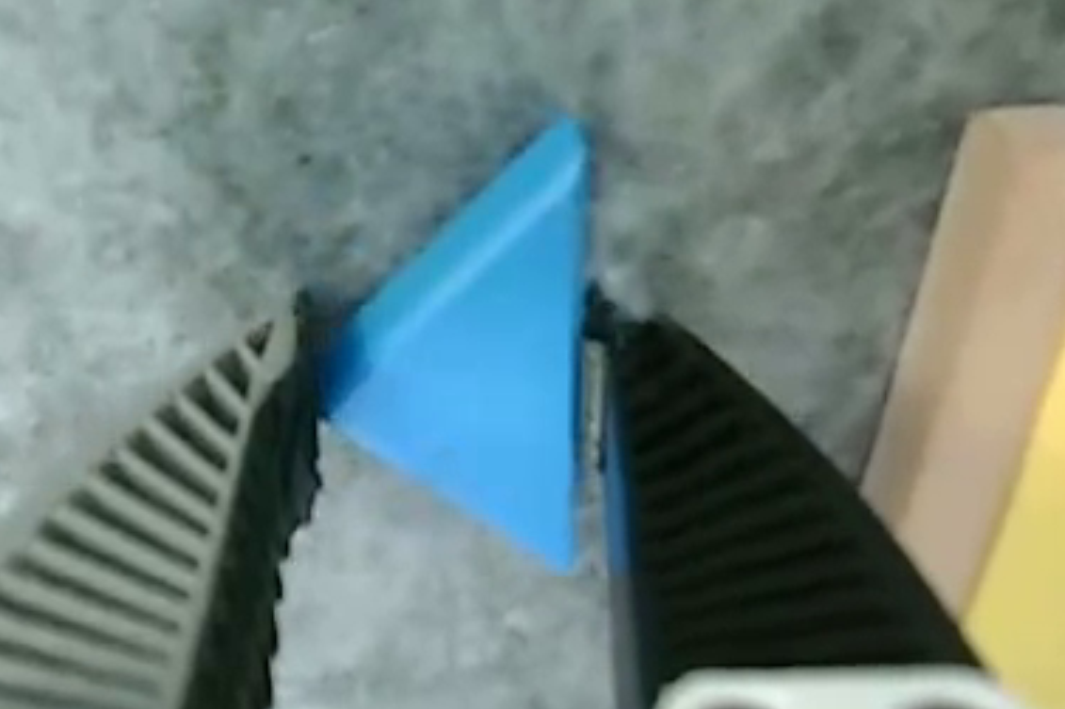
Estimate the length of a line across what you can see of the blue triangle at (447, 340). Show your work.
Real span ≈ 2.3 cm
Endpoints: (333, 337), (581, 345)
Span in pixels = √((581 - 333)² + (345 - 337)²) = 248 px
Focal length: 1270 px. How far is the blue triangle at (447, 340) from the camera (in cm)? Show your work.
Distance = focal length · real span / span in pixels = 1270 · 2.3 / 248 = 11.8 cm
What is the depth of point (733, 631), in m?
0.086
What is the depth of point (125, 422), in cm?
10.3
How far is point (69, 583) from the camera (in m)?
0.089
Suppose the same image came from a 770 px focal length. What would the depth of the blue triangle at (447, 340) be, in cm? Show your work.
Distance = focal length · real span / span in pixels = 770 · 2.3 / 248 = 7.1 cm
